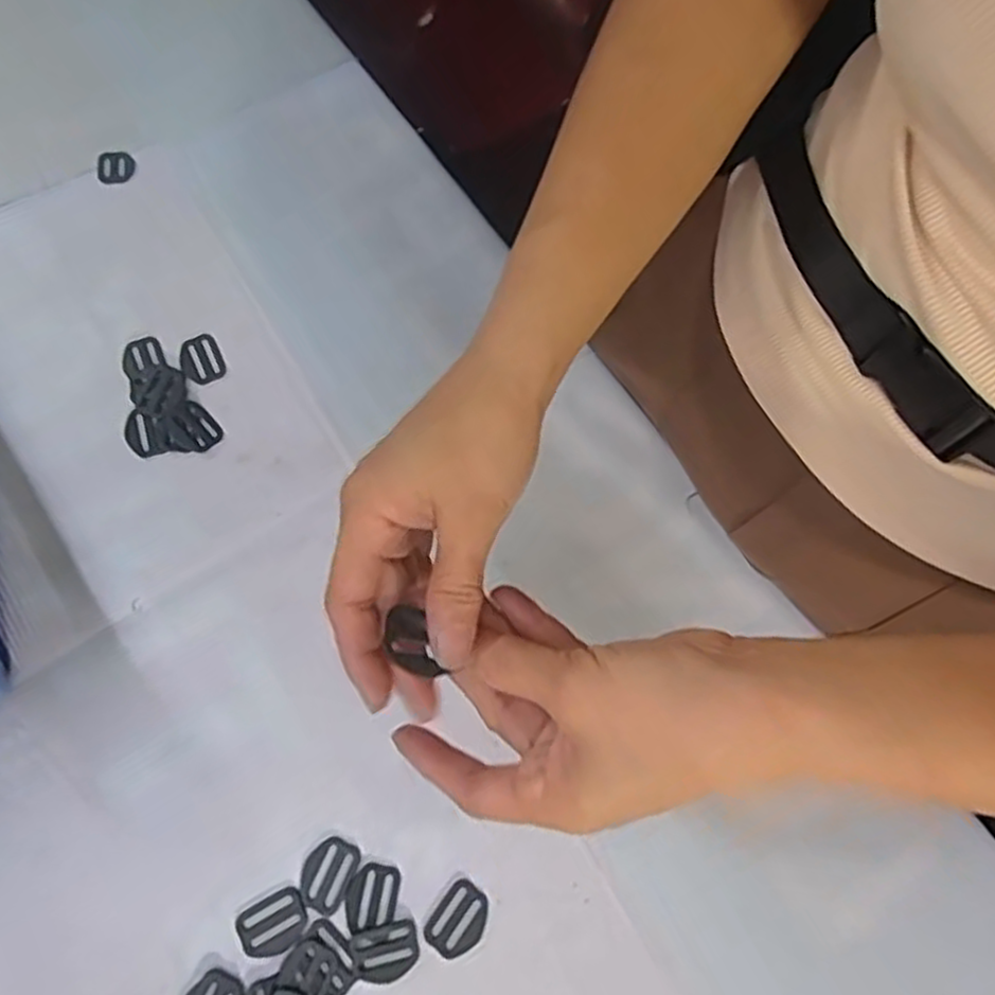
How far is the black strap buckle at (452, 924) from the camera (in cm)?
37.5
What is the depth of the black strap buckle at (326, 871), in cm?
38.0
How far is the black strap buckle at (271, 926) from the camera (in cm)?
37.2
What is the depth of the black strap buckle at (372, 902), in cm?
37.8
